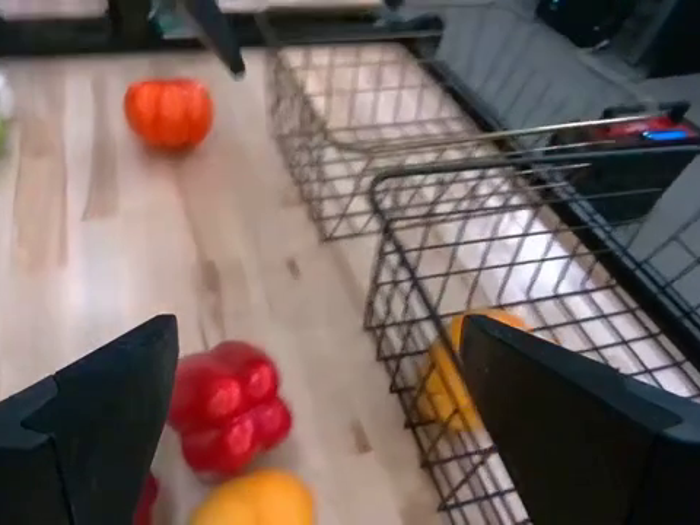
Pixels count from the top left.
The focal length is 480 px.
**how far is the red pepper located at (228,410) in front of gripper along the direction its pointing**
9.5 cm.

**Compute the x-y correction (gripper frame, no approach) needed to point the gripper at the yellow fruit located at (264,498).**
Left by 2.1 cm, then down by 13.0 cm.

**Which way should you move, and how far in each direction, so you point directly at the red pepper located at (228,410)?**
Left by 3.9 cm, then down by 9.4 cm.

**How far forward must the end effector still travel before its fingertips draw even with the yellow fruit located at (264,498)?**
7.6 cm.

